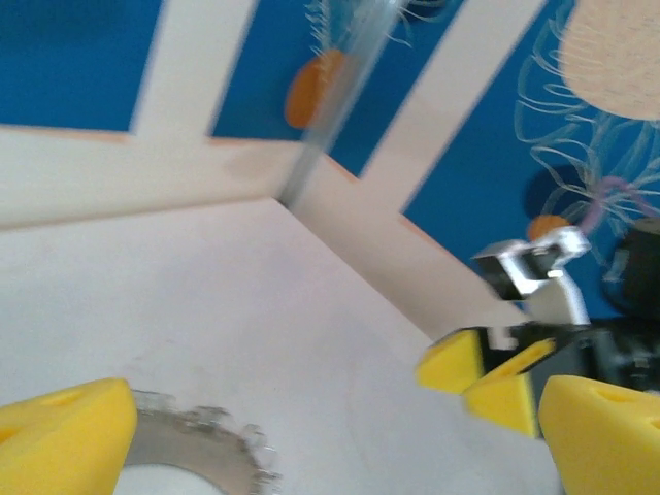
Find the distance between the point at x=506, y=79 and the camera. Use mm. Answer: 654 mm
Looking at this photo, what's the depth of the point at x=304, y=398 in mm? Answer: 495 mm
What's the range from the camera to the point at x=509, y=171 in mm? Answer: 675 mm
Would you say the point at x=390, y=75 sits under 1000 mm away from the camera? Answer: yep
